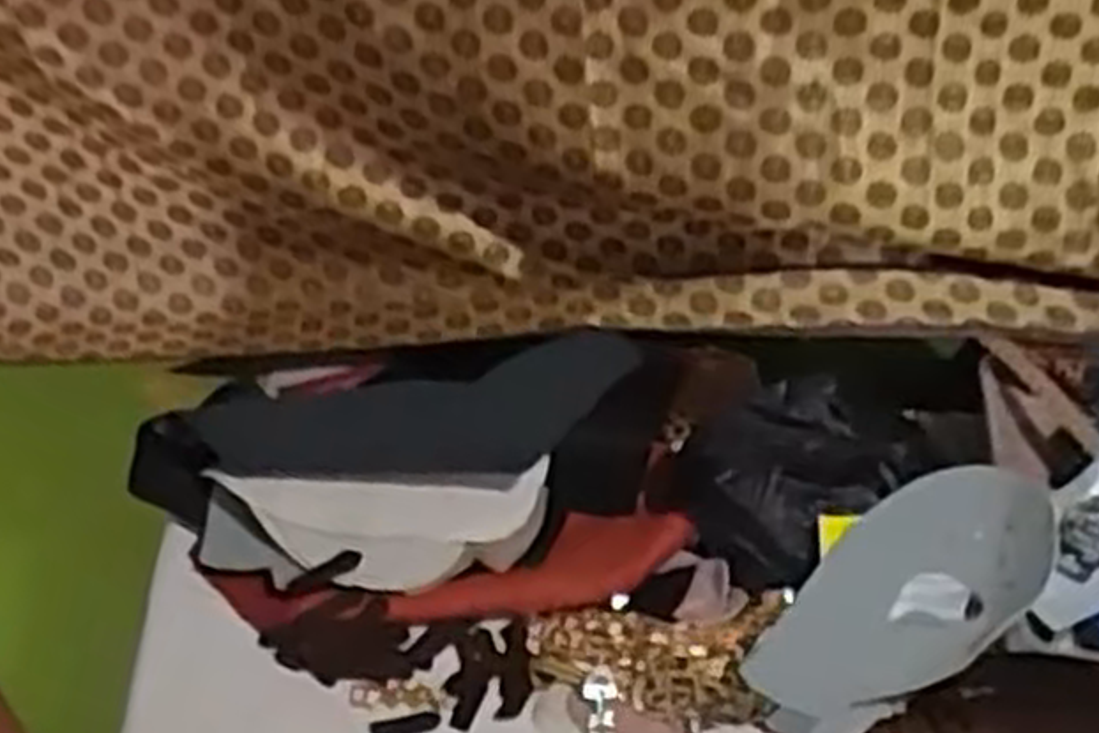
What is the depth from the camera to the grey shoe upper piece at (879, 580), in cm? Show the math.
Edge pixels: (791, 720), (1031, 479)
Actual size across the line of sight ≈ 16.7 cm
Apparent size = √((1031 − 791)² + (720 − 479)²) = 340 px
Focal length ≈ 1400 px
Distance = focal length × actual size ÷ apparent size = 1400 × 16.7 ÷ 340 = 68.8 cm
